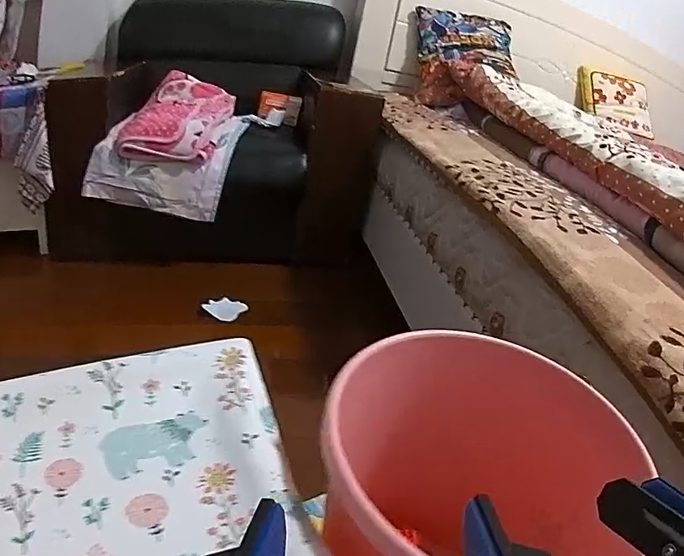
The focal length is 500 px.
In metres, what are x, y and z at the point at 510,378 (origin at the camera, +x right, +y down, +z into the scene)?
(0.130, 0.074, 0.364)

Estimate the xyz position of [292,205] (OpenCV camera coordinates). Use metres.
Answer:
(-0.137, -0.203, 1.373)

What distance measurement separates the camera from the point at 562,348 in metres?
0.621

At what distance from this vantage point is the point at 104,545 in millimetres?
204

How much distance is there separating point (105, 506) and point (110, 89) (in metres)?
1.214

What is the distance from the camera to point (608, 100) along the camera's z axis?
6.139 feet

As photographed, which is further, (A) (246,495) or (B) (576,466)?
(B) (576,466)

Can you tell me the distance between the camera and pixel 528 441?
36.2 cm

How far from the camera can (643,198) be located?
773 mm

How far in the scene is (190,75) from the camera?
1458 mm

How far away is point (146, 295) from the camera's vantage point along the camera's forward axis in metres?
1.256

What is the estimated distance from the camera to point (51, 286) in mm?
1231

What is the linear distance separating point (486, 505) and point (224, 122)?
4.592ft

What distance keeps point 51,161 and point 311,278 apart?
0.826 metres

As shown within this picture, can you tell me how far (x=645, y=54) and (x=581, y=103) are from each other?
0.530 metres

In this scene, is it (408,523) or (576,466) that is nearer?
(576,466)

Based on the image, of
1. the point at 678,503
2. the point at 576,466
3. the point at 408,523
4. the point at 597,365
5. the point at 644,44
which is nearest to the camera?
the point at 678,503

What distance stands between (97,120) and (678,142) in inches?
104.80

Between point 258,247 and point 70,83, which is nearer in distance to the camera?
point 70,83

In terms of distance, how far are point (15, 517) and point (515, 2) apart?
7.147 ft

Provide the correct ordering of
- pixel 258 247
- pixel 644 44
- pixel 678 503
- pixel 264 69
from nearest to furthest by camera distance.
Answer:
pixel 678 503 → pixel 258 247 → pixel 264 69 → pixel 644 44

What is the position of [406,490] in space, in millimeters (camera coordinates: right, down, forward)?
(55, 181, 398)

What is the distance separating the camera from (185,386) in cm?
30.8
